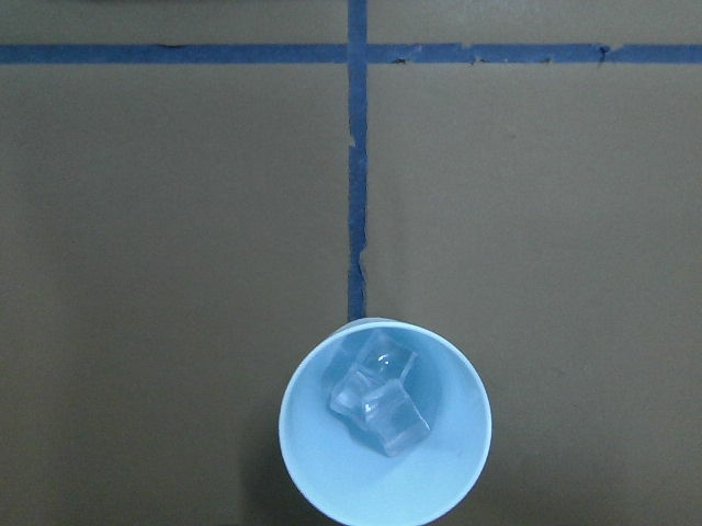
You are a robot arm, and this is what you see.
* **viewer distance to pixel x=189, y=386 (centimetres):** 26.4
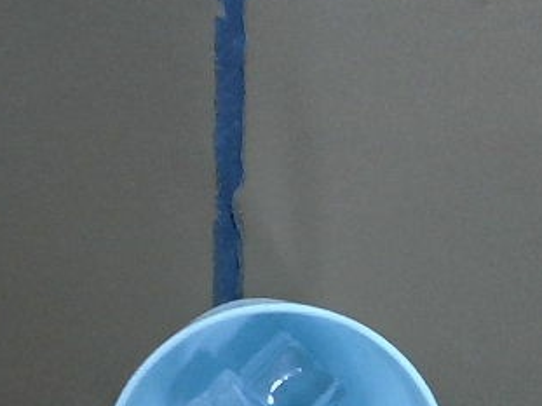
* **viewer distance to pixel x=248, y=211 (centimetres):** 25.3
